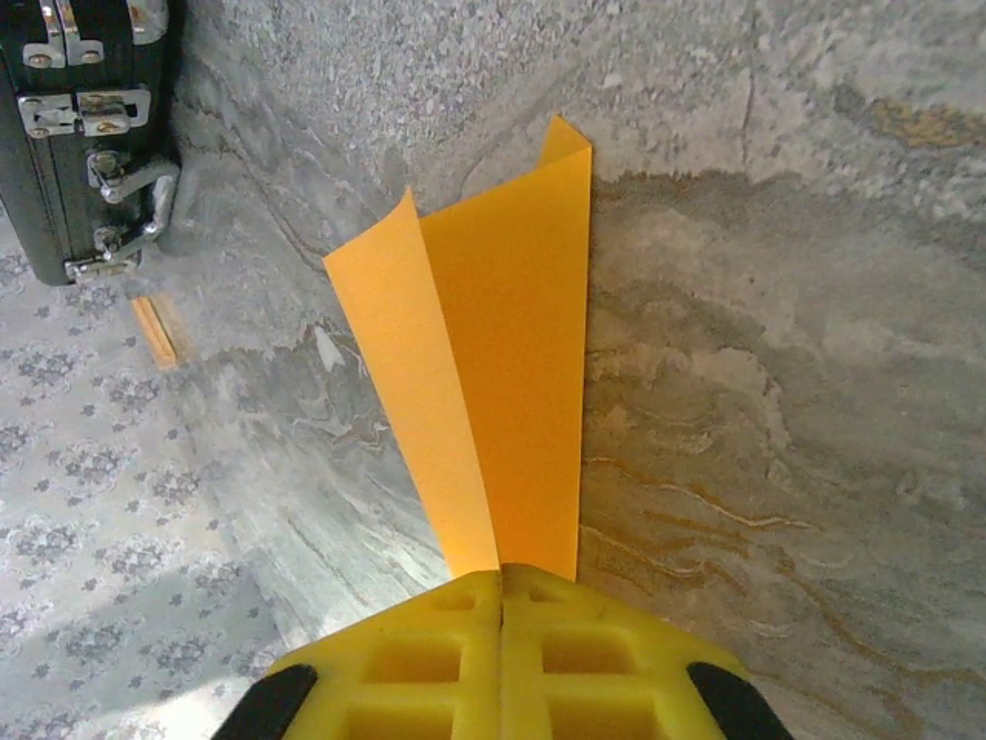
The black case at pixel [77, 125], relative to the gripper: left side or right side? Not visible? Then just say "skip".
left
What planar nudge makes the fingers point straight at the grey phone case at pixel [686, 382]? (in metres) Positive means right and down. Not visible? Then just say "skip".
skip
